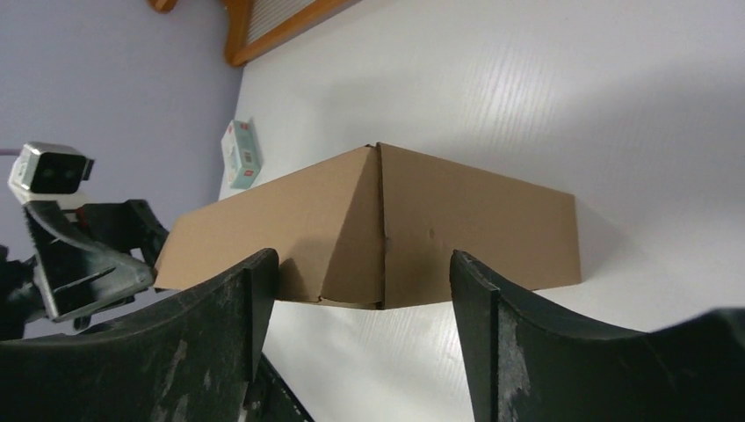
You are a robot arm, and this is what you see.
What is the Euclidean distance from the gripper fingertips to the box at 365,219 in mm? Just the number. -> 18
